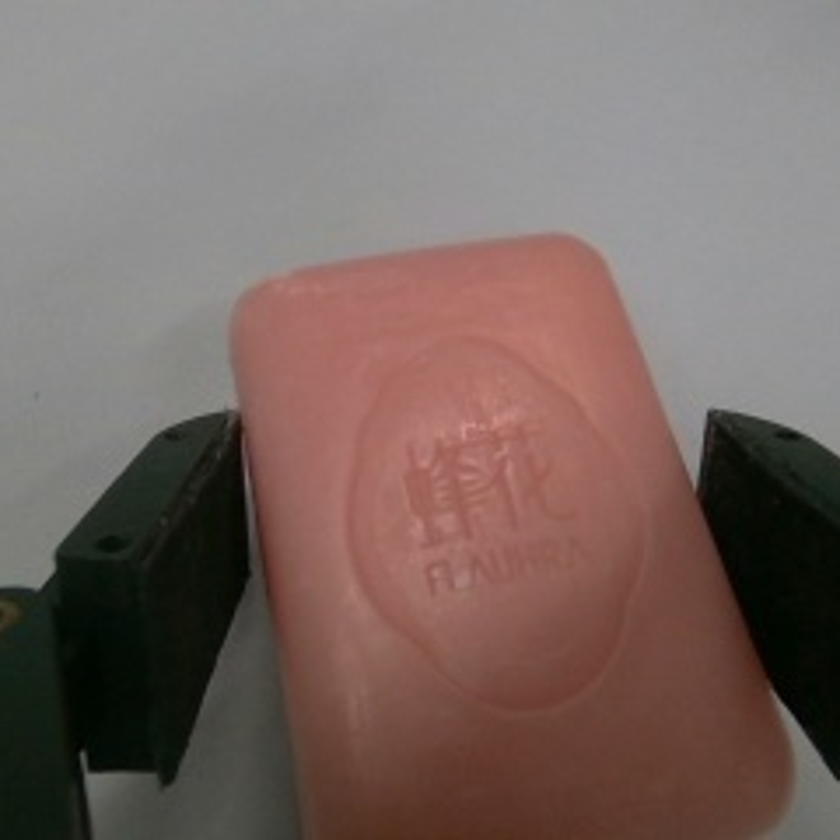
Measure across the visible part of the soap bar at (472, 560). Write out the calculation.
Physical size ≈ 4.7 cm
Endpoints: (271, 591), (703, 525)
Apparent size = √((703 − 271)² + (591 − 525)²) = 437 px
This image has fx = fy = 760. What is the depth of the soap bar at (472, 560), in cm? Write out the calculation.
Depth = focal length × physical size / apparent size = 760 × 4.7 / 437 = 8.2 cm
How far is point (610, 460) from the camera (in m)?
0.089
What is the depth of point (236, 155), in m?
0.138
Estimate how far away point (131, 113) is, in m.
0.141
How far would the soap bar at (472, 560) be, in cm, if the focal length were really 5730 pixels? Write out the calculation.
Depth = focal length × physical size / apparent size = 5730 × 4.7 / 437 = 61.6 cm
